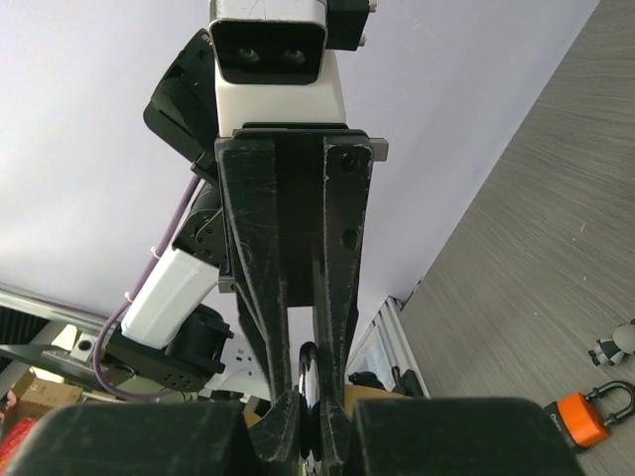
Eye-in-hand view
<question>What's the distance to the spot at pixel <50, 63> from the camera position, in centimeters? Tell me briefly.</question>
<answer>Depth: 52.6 centimeters.</answer>
<question>Who's farther from the camera here, the spot at pixel <84, 137> or the spot at pixel <333, 288>? Answer in a sentence.</question>
<answer>The spot at pixel <84, 137> sits farther back.</answer>
<question>Pick the nearer of the spot at pixel <63, 40> and the spot at pixel <592, 94>. Answer in a sentence.</question>
<answer>The nearer one is the spot at pixel <592, 94>.</answer>
<question>Who's closer to the camera, the spot at pixel <162, 113> or the spot at pixel <57, 38>? Answer in a sentence.</question>
<answer>It looks like the spot at pixel <162, 113> is nearer.</answer>
<question>distance from the spot at pixel <50, 63> to the spot at pixel <57, 38>, in centimeters? Tell me briefly.</question>
<answer>About 3.6 centimeters.</answer>
<question>What's the straight distance from the spot at pixel <162, 113> over to the spot at pixel <333, 288>, in centimeters? Tell me briefly.</question>
<answer>roughly 19.9 centimeters</answer>
